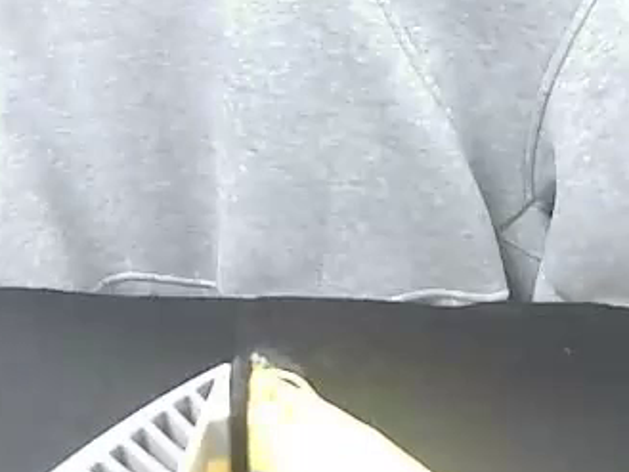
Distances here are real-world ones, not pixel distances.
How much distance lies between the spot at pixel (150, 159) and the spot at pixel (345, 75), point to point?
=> 0.147 m.
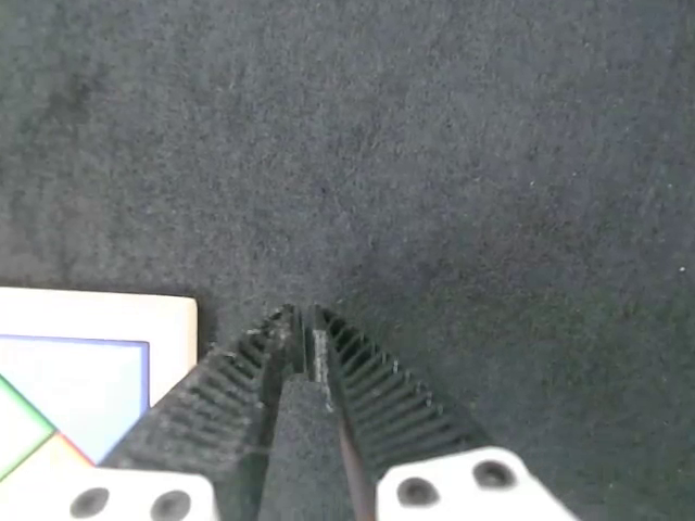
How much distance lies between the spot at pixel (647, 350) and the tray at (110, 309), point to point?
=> 0.152 m.
